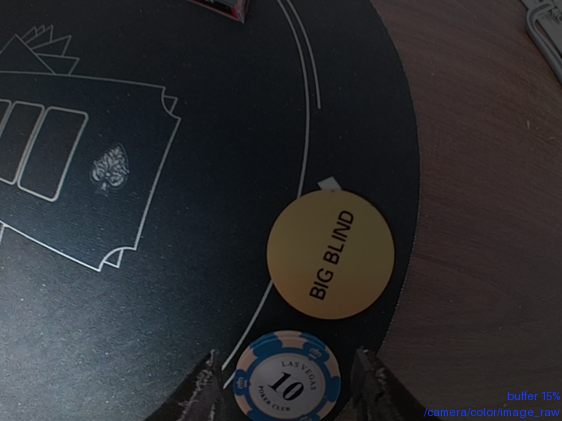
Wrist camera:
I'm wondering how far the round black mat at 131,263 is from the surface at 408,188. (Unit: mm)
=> 118 mm
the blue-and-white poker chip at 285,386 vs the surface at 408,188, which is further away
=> the surface at 408,188
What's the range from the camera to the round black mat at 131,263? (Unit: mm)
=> 107 mm
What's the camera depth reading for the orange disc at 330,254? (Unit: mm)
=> 108 mm
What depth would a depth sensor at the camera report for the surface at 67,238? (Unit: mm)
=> 107 mm
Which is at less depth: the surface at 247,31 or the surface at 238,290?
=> the surface at 238,290
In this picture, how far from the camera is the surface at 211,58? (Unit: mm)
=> 125 mm
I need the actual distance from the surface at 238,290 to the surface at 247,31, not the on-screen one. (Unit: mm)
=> 120 mm
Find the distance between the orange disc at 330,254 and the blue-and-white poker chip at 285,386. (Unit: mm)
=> 52 mm
